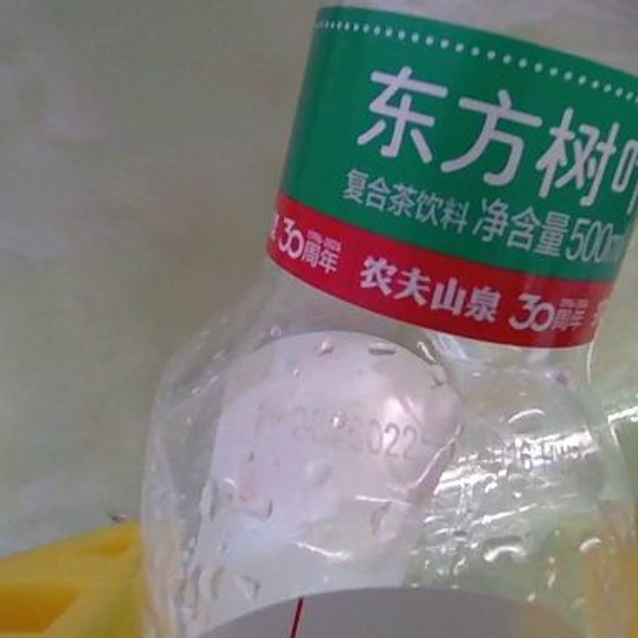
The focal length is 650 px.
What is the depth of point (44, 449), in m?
0.135
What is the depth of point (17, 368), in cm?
12.9
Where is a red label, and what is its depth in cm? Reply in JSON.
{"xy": [411, 284], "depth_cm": 7.1}
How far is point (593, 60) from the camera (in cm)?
6.7
